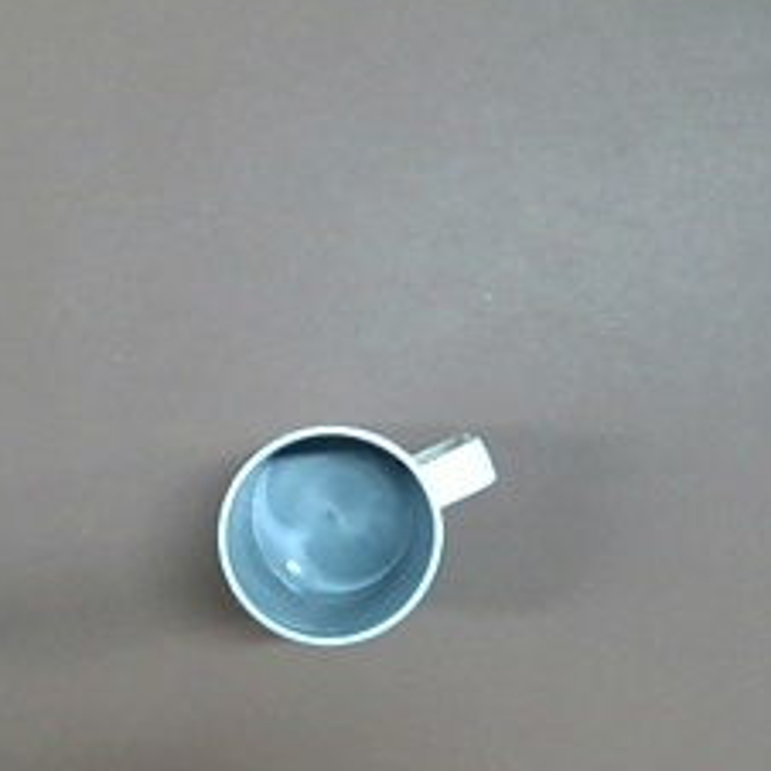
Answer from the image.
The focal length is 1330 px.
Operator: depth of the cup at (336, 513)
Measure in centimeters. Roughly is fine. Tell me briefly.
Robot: The cup at (336, 513) sits 58 centimeters from the camera.
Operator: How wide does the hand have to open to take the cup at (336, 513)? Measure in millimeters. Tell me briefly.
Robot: The breadth of the cup at (336, 513) is about 95 millimeters.
